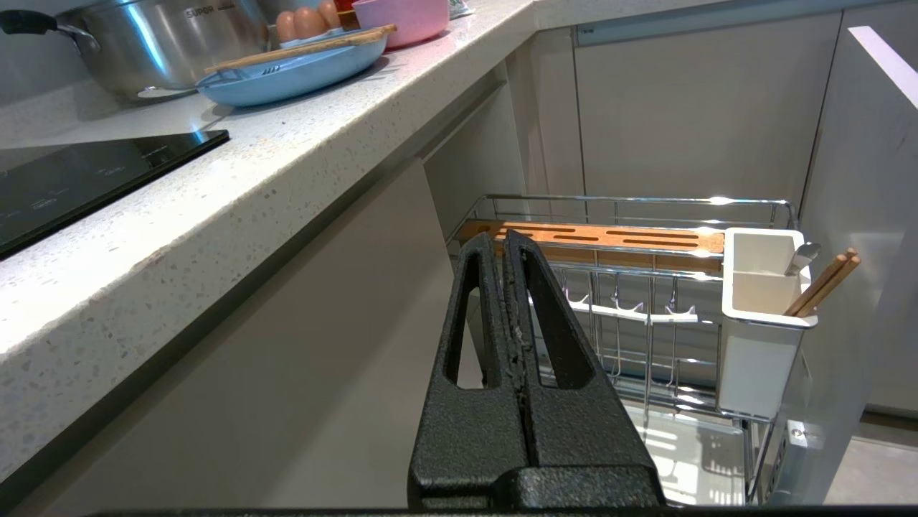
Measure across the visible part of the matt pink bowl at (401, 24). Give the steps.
True size: about 10.0 cm
Endpoints: (360, 24), (446, 24)
Size in the image = 446 - 360 = 86 px
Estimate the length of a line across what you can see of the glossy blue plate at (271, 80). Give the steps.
True size: about 16.2 cm
Endpoints: (205, 94), (377, 59)
Size in the image = sqrt((377 - 205)^2 + (94 - 59)^2) = 176 px
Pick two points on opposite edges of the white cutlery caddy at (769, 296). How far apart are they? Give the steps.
True size: about 21.7 cm
Endpoints: (764, 416), (773, 230)
Size in the image = sqrt((773 - 764)^2 + (416 - 230)^2) = 186 px
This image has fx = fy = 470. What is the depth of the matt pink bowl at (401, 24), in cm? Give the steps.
Depth = focal length * true size / size in the image = 470 * 10.0 / 86 = 54.7 cm
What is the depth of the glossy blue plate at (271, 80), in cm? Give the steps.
Depth = focal length * true size / size in the image = 470 * 16.2 / 176 = 43.3 cm
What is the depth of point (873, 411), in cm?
86.1
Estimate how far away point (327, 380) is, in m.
0.358
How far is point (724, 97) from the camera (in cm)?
63.7
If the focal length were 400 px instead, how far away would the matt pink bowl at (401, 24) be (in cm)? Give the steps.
Depth = focal length * true size / size in the image = 400 * 10.0 / 86 = 46.5 cm
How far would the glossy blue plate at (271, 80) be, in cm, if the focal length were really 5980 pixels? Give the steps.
Depth = focal length * true size / size in the image = 5980 * 16.2 / 176 = 550.4 cm
